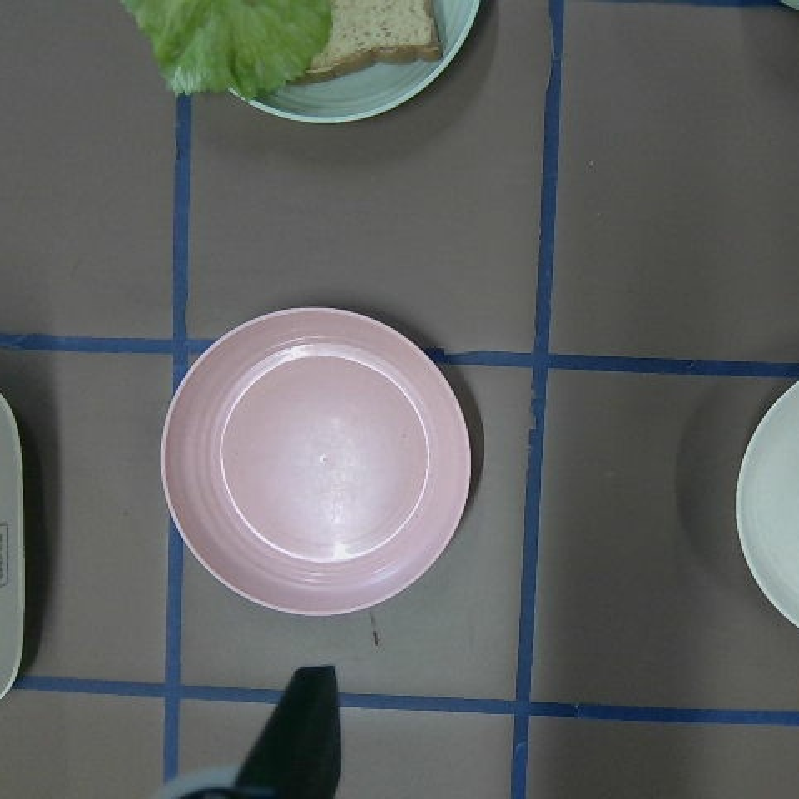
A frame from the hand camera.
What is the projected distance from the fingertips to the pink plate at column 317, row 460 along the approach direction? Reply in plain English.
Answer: 362 millimetres.
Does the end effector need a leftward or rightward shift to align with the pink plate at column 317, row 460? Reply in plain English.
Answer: Left, judging by the image.
